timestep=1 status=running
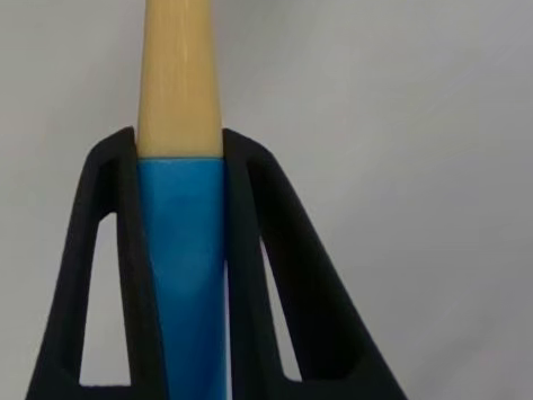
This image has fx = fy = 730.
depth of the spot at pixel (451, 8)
9.7 in
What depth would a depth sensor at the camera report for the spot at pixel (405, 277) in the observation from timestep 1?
9.0 in
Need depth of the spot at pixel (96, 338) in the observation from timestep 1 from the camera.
8.5 in
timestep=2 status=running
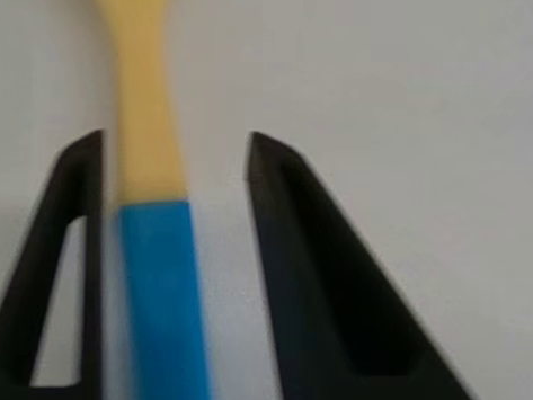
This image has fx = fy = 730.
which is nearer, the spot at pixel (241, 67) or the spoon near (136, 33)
the spoon near (136, 33)
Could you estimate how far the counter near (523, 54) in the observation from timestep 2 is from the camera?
7.9 in
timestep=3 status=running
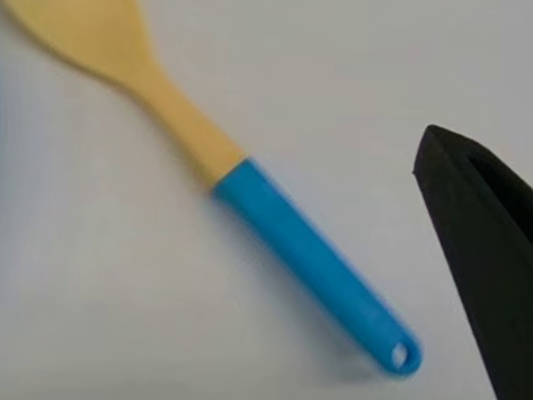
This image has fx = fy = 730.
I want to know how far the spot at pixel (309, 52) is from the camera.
10.1 in
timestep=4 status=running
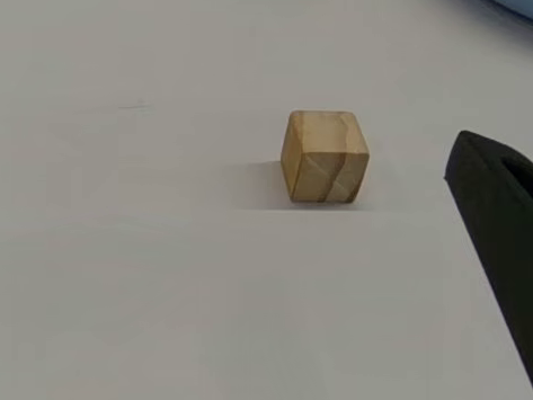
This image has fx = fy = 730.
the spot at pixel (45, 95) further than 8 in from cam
yes
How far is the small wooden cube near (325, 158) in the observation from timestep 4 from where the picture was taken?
10.7 in
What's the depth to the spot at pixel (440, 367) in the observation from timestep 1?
8.8 in
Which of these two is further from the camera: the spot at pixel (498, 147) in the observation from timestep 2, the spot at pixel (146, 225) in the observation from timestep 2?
the spot at pixel (498, 147) in the observation from timestep 2
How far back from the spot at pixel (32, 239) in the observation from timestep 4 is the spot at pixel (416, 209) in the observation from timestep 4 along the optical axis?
1.7 in
